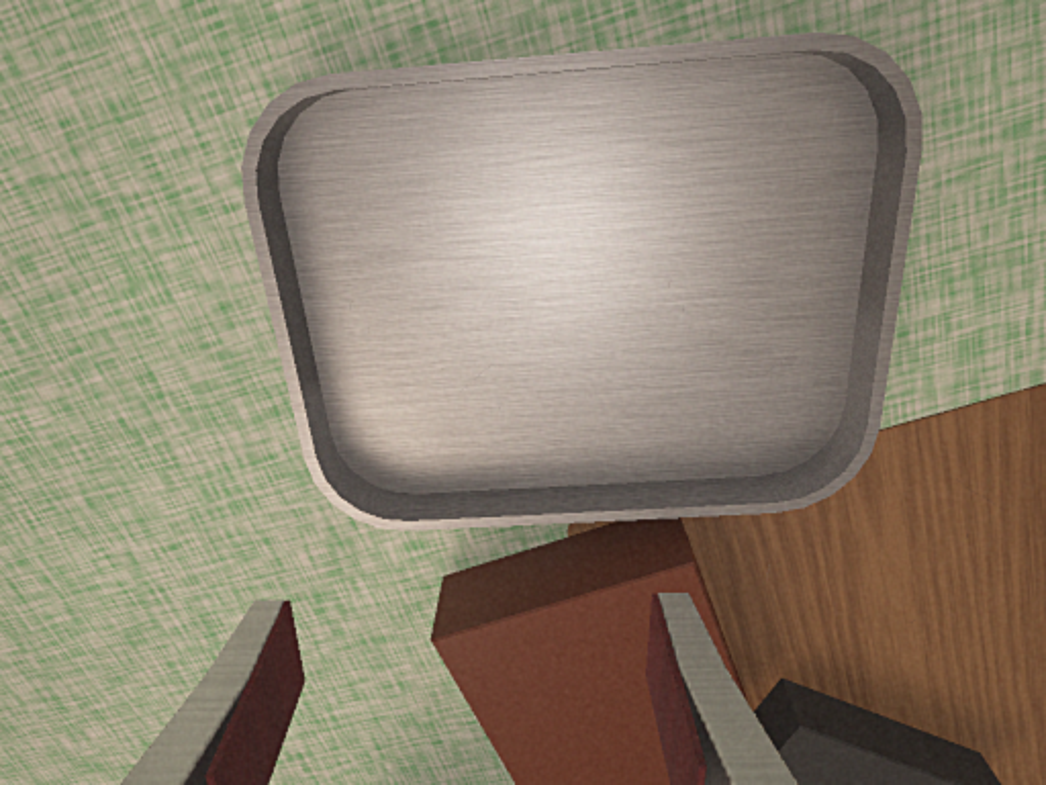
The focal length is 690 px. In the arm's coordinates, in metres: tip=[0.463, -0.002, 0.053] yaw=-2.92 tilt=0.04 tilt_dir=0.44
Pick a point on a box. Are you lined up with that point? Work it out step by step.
Box: at (571, 651)
Where the gripper would land: (502, 404)
Error right in the picture ≈ 0.023 m
Error up in the picture ≈ -0.080 m
Picture right, in the arm's axes = (cos(yaw), sin(yaw)) = (cos(-2.92), sin(-2.92)) = (-0.976, -0.220)
Picture up, in the arm's axes = (-sin(yaw), cos(yaw)) = (0.220, -0.976)
Move = error right * picture right + error up * picture up = 0.023 * (-0.976, -0.220) + (-0.080) * (0.220, -0.976) = (-0.040, 0.073) m
Goal = tip + move = (0.463, -0.002) + (-0.040, 0.073) = (0.423, 0.071) m
Distance to move = sqrt((-0.040)^2 + 0.073^2) = 0.083 m
Lined up (within 0.02 m)? 0.083 >= 0.02, so no
